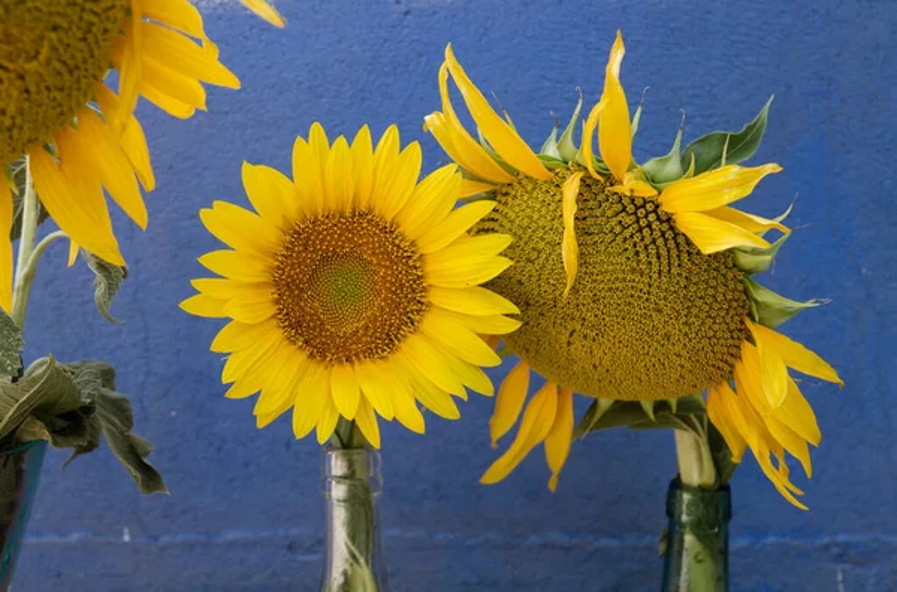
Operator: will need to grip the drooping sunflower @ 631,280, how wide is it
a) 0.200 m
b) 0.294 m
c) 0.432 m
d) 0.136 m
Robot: a) 0.200 m
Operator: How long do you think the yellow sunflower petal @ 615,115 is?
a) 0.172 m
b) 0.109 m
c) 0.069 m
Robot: c) 0.069 m
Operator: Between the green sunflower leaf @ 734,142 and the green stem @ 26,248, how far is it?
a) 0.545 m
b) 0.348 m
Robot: b) 0.348 m
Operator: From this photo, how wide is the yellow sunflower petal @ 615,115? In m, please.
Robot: 0.014 m
